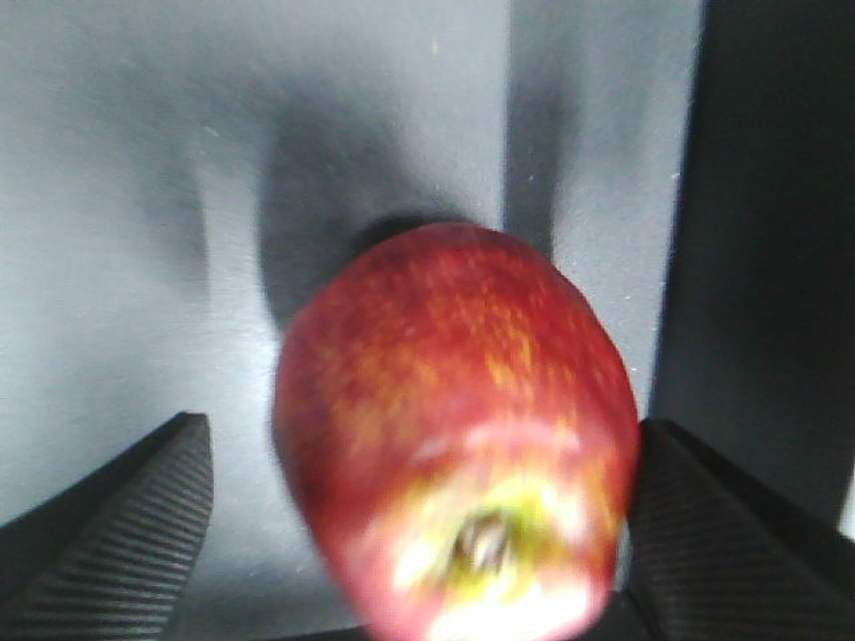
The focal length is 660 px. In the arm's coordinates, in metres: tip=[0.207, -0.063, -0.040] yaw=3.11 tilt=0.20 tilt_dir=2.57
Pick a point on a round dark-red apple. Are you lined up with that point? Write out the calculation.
Round dark-red apple: at (456, 419)
Where the gripper would land: (431, 465)
Gap right in the picture ≈ 0.000 m
Gap up in the picture ≈ 0.022 m
Picture right, in the arm's axes = (cos(yaw), sin(yaw)) = (cos(3.11), sin(3.11)) = (-1.000, 0.032)
Picture up, in the arm's axes = (-sin(yaw), cos(yaw)) = (-0.032, -1.000)
Move = gap right × picture right + gap up × picture up = 0.000 × (-1.000, 0.032) + 0.022 × (-0.032, -1.000) = (-0.001, -0.022) m
Target = tip + move = (0.207, -0.063) + (-0.001, -0.022) = (0.206, -0.085) m
Length of the move = √((-0.001)² + (-0.022)²) = 0.022 m
Lined up (within 0.02 m)? 0.022 ≥ 0.02, so no
